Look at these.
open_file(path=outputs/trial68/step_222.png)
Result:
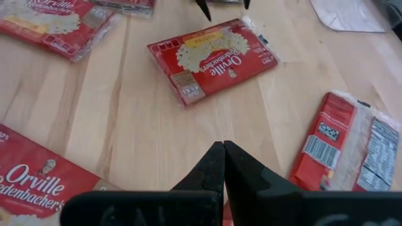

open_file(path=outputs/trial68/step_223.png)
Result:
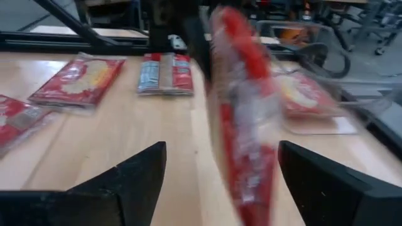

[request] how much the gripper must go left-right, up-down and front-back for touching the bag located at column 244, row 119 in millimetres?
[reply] 11 mm to the right, 16 mm up, 2 mm forward.
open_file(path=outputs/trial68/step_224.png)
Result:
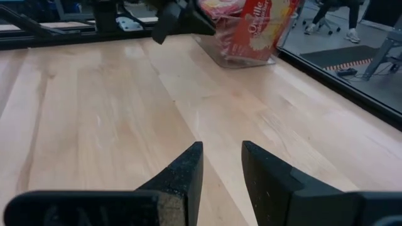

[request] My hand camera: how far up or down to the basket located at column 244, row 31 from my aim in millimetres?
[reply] 67 mm up.
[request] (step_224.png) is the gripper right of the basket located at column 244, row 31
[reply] No.
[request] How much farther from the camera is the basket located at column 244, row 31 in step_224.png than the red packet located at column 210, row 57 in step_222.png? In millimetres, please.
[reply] 102 mm.
